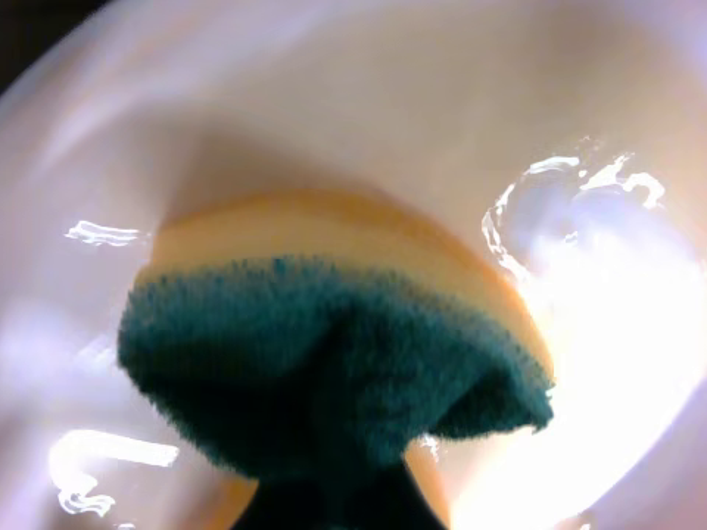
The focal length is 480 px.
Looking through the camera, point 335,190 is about 79 millimetres away.
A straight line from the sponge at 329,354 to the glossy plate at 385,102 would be 41 millimetres long.
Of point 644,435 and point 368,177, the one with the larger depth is point 644,435.
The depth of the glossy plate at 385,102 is 75 millimetres.
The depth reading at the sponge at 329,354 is 77 millimetres.
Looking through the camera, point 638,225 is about 93 millimetres away.
